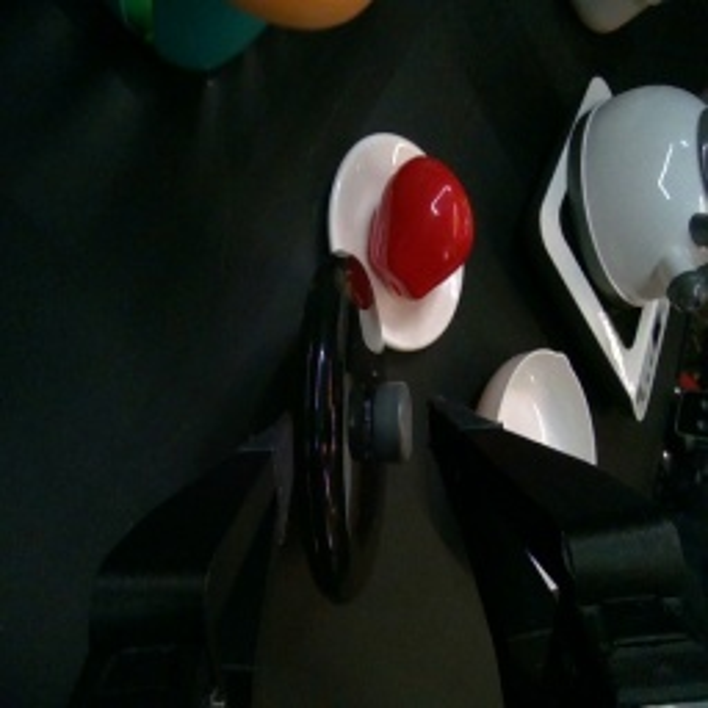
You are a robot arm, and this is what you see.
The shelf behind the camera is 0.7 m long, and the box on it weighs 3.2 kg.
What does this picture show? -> A black gripper is around a dark round lid-like object with a grey knob, on a dark surface with a glossy red object on a pale plate, a small white bowl and other kitchen-like items nearby.
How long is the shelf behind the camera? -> 0.7 m
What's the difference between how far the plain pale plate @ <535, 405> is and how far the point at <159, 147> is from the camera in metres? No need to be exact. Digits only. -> 0.11
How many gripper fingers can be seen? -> Two
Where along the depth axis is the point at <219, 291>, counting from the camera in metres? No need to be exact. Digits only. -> 0.21
